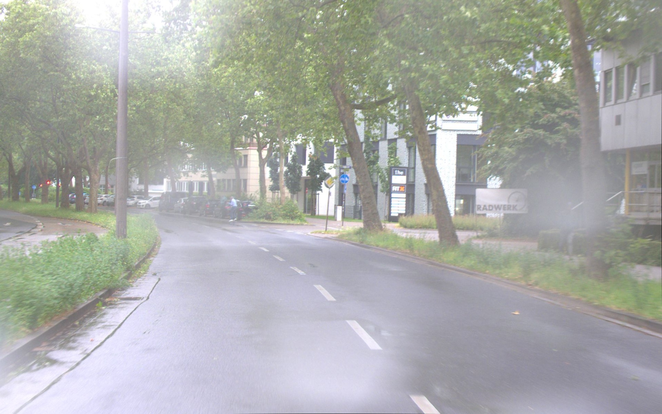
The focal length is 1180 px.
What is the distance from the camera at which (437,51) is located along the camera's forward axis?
99.8ft

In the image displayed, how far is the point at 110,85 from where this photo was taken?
7178cm

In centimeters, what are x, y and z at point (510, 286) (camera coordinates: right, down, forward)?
(344, 157, 2234)

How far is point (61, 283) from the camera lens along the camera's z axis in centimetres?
1351

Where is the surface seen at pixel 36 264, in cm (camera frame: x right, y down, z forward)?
(-370, 77, 1493)

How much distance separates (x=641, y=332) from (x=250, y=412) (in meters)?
7.63

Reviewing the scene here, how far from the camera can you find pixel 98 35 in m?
70.8

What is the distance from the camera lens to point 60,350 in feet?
39.7

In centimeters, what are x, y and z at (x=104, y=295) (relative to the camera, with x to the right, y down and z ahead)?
(-328, 135, 1726)

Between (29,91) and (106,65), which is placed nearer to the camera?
(106,65)

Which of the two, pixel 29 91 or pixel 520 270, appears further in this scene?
pixel 29 91

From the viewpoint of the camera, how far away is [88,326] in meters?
14.8

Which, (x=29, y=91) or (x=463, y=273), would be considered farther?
(x=29, y=91)

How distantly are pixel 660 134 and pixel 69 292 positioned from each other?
34.8m

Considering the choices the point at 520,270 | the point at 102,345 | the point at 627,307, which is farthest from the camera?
the point at 520,270

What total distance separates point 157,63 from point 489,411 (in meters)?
69.7

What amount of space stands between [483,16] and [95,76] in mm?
45051

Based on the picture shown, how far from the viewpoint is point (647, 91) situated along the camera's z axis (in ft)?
156

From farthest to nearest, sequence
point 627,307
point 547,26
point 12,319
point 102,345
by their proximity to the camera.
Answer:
point 547,26, point 627,307, point 102,345, point 12,319

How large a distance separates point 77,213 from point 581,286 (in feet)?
210

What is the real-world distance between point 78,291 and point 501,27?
18.9 m

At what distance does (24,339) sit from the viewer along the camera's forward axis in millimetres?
11927

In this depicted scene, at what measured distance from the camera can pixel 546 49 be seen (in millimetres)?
29757
